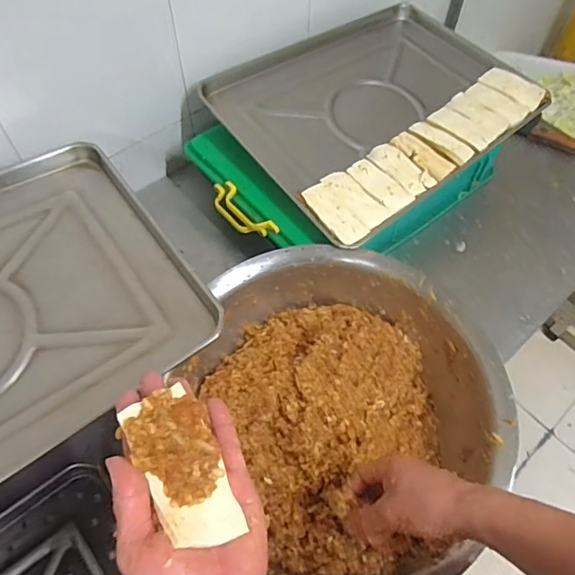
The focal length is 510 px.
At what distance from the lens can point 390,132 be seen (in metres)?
0.937

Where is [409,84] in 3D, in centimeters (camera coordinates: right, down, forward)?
(24.5, -40.7, 100.5)

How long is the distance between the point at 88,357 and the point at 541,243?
0.815m

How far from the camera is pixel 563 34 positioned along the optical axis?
1827mm

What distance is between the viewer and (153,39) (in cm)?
84.7

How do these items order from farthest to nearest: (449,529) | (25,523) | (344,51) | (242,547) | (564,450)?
(564,450)
(344,51)
(25,523)
(449,529)
(242,547)

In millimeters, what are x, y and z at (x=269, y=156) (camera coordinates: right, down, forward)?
(-30, -220, 853)

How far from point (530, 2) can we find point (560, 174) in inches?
36.48

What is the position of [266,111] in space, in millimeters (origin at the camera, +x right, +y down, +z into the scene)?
(-38, -316, 915)

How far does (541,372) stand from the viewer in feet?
5.377

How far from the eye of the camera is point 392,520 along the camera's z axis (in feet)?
1.691

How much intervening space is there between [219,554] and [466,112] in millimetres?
863

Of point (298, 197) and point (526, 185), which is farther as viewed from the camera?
point (526, 185)

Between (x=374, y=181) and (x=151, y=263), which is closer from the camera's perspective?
(x=151, y=263)

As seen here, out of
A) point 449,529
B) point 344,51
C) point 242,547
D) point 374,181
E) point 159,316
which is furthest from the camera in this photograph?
point 344,51

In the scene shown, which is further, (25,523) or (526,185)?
(526,185)

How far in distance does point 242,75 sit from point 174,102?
0.134 meters

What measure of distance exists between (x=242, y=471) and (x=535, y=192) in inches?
35.17

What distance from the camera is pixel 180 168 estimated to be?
3.364 ft

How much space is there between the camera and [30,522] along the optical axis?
2.384 ft

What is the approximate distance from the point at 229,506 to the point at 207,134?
0.673m

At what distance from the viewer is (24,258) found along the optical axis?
27.88 inches

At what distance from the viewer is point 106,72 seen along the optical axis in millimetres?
861
